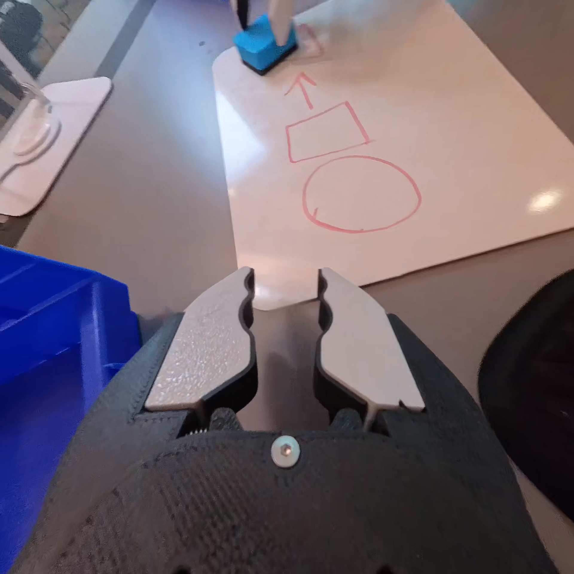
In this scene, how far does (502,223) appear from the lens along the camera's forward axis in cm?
14.9

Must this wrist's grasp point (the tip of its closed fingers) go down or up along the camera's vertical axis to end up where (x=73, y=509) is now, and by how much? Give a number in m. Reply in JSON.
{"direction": "down", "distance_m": 0.051}

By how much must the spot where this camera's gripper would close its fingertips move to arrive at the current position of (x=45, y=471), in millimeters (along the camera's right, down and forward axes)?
(-174, 142, 29)

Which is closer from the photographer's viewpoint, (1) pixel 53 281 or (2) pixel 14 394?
(1) pixel 53 281

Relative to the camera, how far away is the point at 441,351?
13.7 centimetres

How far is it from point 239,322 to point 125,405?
0.131 feet

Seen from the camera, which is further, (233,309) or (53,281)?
(53,281)

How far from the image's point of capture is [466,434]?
57mm

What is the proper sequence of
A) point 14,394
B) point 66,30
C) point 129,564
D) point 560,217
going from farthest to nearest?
point 66,30 > point 14,394 > point 560,217 > point 129,564

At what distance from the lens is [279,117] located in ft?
0.749

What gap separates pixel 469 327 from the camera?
137 mm

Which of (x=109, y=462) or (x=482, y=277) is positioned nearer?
(x=109, y=462)

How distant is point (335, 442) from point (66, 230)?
1.101 ft

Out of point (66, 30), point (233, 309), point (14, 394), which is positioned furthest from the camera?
point (66, 30)

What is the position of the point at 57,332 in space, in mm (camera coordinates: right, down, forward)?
(-174, 34, 182)

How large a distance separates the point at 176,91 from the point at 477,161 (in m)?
0.326

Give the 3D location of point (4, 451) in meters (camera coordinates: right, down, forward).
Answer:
(-0.221, 0.128, 0.188)

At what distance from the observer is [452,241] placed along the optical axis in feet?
0.502

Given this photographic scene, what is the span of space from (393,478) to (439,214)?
164 mm

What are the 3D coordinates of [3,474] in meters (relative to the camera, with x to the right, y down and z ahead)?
(-0.213, 0.141, 0.181)

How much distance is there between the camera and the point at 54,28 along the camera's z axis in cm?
236.9

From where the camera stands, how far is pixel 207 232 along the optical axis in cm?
20.8

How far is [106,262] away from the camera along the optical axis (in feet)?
0.747

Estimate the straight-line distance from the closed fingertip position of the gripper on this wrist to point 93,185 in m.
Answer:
0.275

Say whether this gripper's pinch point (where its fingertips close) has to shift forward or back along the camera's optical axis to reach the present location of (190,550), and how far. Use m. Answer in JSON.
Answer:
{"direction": "back", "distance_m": 0.106}

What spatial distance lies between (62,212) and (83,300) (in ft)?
0.636

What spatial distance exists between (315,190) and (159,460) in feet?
0.618
